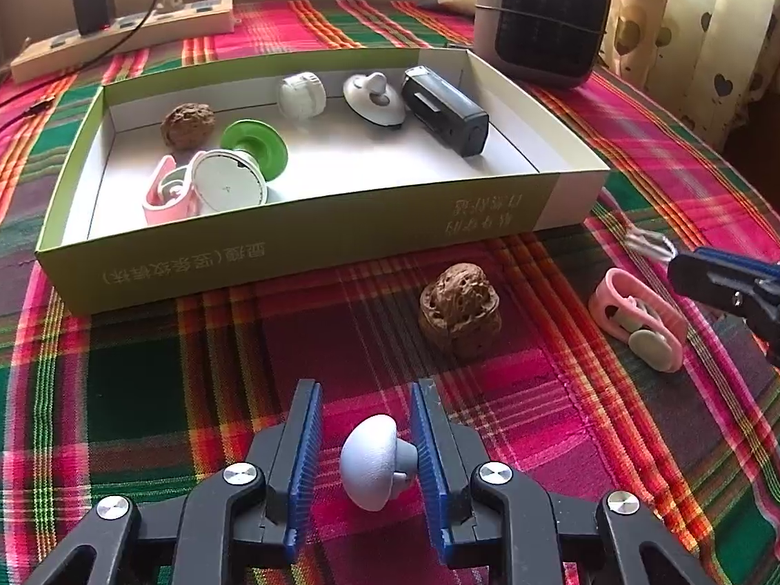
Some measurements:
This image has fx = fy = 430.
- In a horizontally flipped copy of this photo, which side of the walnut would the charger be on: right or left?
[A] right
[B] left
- [A] right
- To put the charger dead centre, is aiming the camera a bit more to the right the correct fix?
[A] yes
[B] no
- [B] no
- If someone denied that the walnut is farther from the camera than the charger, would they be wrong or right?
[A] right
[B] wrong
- [A] right
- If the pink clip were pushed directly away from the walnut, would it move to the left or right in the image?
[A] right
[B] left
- [A] right
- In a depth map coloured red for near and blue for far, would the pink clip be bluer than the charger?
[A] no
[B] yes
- [A] no
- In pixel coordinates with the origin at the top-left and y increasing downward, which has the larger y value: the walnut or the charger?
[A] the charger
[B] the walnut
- [B] the walnut
